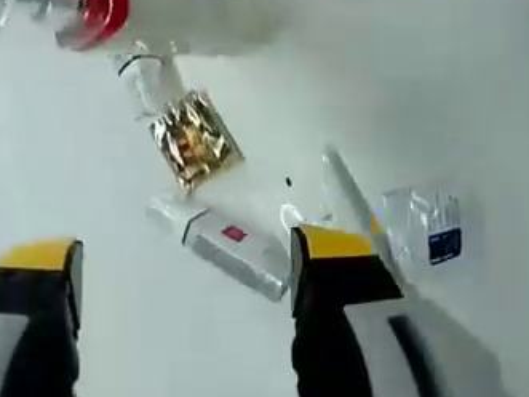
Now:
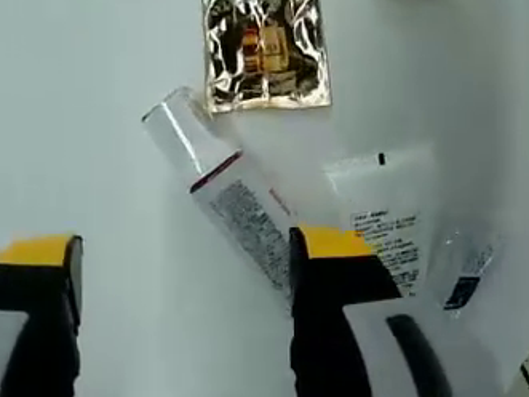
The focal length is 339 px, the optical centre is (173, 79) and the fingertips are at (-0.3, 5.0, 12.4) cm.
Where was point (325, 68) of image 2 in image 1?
[227, 135]
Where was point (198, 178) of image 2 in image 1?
[182, 235]
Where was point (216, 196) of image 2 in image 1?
[194, 245]
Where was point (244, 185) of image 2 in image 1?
[201, 234]
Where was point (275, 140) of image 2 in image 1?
[223, 194]
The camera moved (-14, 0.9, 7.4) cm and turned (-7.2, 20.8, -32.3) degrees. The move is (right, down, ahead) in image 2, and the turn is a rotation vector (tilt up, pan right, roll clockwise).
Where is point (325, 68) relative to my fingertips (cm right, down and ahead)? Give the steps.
Match in image 1: (227, 135)
Lens distortion: significant, but it mostly cancels in the depth
Without the rotation = (227, 135) rotated by (7.2, -20.8, 32.3) degrees = (82, 80)
Parallax in x = 82 - 325 = -243 px
Pixels from centre = 82 - 173 = -91 px
Depth = (focal length * move right - pixels from centre * move ahead) / parallax = (339 * (-14) - (-91) * 7.4) / (-243) = (-4746 - (-673.4)) / (-243) = -4072.6 / (-243) = 16.8 cm
Right of the camera ~ 8.1 cm
Down from the camera ~ -0.6 cm
Offset = (right, down, depth) - fingertips = (8.1, -0.6, 16.8) - (-0.3, 5.0, 12.4) = (8.4, -5.6, 4.4) cm
If I closed now, would that point be between the fingertips? no
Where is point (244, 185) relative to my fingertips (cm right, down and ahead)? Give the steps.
Match in image 1: (201, 234)
Lens distortion: significant, but it mostly cancels in the depth
Without the rotation = (201, 234) rotated by (7.2, -20.8, 32.3) degrees = (3, 153)
Parallax in x = 3 - 244 = -241 px
Pixels from centre = 3 - 173 = -170 px
Depth = (focal length * move right - pixels from centre * move ahead) / parallax = (339 * (-14) - (-170) * 7.4) / (-241) = (-4746 - (-1258)) / (-241) = -3488 / (-241) = 14.5 cm
Right of the camera ~ 3.2 cm
Down from the camera ~ 4.7 cm
Offset = (right, down, depth) - fingertips = (3.2, 4.7, 14.5) - (-0.3, 5.0, 12.4) = (3.5, -0.3, 2.1) cm
If I closed now, would that point be between the fingertips? no
